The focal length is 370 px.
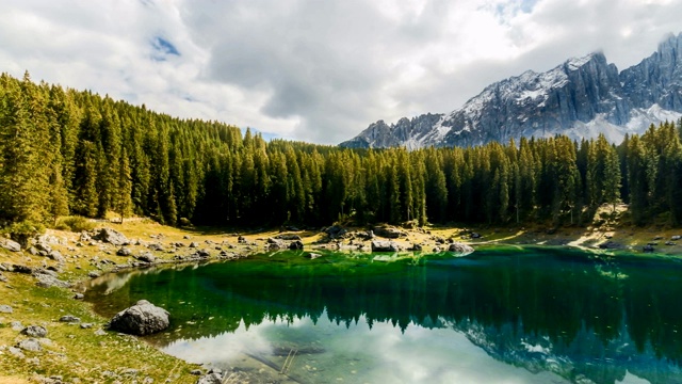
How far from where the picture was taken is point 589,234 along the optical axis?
79.4 metres

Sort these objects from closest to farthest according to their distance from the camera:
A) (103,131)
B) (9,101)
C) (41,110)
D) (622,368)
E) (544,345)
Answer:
(622,368), (544,345), (9,101), (41,110), (103,131)

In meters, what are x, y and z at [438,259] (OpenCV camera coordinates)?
(16.57, 11.50, 62.75)

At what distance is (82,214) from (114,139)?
17774 mm

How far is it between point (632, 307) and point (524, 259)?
97.0 ft

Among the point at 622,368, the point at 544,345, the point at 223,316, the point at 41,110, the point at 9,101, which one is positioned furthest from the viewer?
the point at 41,110

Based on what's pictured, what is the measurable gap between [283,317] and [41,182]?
37.8 meters

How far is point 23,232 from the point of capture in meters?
38.7

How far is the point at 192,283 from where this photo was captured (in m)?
41.8

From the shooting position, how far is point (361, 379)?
62.5 ft

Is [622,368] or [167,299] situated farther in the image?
[167,299]

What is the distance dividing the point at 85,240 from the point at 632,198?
332ft

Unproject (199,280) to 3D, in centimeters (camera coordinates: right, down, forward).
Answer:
(-1677, 1044, 4384)

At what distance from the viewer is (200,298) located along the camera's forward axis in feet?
115

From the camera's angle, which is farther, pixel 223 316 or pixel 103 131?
pixel 103 131

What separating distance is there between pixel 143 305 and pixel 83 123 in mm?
68096

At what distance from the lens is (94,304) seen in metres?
30.2

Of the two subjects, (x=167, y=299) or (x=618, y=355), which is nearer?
(x=618, y=355)

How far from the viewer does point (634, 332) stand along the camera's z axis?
1053 inches

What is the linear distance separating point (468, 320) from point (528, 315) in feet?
17.8

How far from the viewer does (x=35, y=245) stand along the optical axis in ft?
135

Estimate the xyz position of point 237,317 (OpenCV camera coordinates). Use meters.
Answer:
(-8.30, 10.00, 29.50)

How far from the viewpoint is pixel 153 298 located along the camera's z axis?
112ft
